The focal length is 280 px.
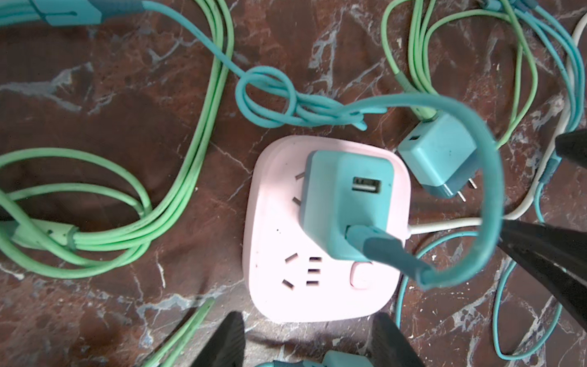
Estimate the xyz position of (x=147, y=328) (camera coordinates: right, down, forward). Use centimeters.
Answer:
(-8.1, 7.5, 16.4)

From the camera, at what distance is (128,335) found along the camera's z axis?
0.530 feet

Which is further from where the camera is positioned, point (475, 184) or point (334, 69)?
point (475, 184)

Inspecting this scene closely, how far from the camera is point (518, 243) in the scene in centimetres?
13.4

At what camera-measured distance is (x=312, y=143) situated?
149 millimetres

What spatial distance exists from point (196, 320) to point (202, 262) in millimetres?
31

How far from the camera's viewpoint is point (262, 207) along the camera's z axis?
0.475 feet

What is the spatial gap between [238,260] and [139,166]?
0.246 ft

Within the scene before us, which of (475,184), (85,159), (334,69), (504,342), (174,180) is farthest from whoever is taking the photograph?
(504,342)

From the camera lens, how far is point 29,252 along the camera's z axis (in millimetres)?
144

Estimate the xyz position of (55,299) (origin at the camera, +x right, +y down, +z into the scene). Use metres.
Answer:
(-0.119, 0.054, 0.150)

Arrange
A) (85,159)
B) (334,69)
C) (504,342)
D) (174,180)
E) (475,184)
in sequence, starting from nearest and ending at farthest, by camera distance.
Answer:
(85,159) < (174,180) < (334,69) < (475,184) < (504,342)

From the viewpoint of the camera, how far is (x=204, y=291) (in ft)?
0.56

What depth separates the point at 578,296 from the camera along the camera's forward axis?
0.12 m

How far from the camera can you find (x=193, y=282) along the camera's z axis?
0.554ft

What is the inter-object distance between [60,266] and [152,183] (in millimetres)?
56

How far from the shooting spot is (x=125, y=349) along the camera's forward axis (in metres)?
0.16

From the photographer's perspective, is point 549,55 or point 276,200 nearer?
point 276,200

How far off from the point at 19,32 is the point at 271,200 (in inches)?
5.44

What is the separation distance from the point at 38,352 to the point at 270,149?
150 millimetres

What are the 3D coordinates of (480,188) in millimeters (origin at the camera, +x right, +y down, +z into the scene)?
(162, 4, 231)

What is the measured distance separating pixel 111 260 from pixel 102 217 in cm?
2.1
